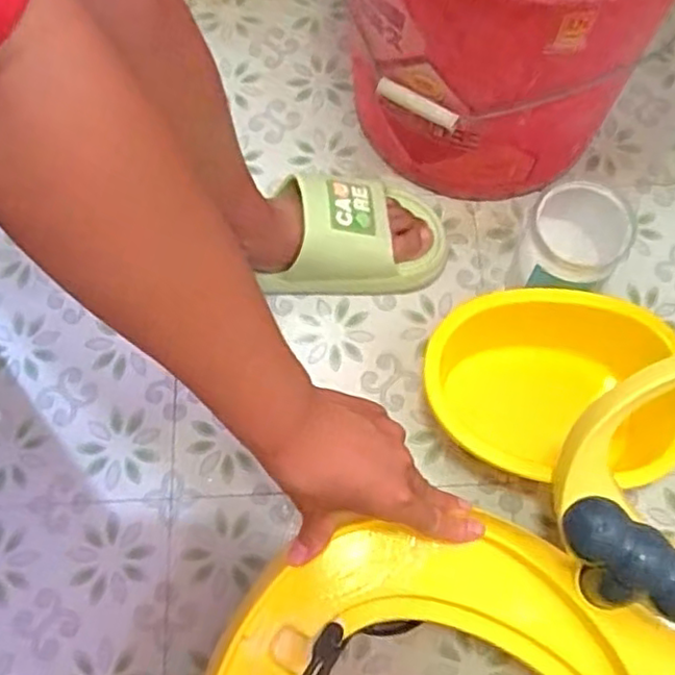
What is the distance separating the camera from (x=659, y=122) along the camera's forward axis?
75.2cm

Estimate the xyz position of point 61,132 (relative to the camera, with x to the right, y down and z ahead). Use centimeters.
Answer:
(-9.1, -6.8, 23.2)

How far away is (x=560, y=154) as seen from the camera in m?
0.670

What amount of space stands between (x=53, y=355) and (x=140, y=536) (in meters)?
0.199

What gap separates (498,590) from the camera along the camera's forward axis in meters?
0.444

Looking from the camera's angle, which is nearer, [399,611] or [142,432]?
[399,611]

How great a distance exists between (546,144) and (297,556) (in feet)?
1.420

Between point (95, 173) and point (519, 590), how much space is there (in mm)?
358

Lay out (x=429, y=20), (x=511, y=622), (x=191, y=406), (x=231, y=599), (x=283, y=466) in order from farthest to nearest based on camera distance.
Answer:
1. (x=191, y=406)
2. (x=231, y=599)
3. (x=429, y=20)
4. (x=511, y=622)
5. (x=283, y=466)

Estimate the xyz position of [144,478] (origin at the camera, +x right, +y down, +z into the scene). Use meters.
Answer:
(-0.175, 0.128, 0.629)

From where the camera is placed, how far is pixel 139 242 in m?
0.264

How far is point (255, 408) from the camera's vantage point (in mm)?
336

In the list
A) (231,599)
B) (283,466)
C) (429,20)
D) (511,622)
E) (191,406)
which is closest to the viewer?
(283,466)

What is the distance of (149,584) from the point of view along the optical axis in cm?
59.3

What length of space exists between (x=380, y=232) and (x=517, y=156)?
0.485ft

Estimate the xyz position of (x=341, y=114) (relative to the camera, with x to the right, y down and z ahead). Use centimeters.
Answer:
(0.4, -24.5, 76.7)

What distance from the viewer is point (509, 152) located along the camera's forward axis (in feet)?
2.109

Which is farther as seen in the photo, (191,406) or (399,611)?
(191,406)

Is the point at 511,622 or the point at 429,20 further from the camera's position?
the point at 429,20

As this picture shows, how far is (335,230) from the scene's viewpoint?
2.031 feet

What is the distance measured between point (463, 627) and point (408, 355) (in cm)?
27.7

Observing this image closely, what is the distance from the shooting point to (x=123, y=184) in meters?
0.248

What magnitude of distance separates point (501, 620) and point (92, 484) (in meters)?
0.378
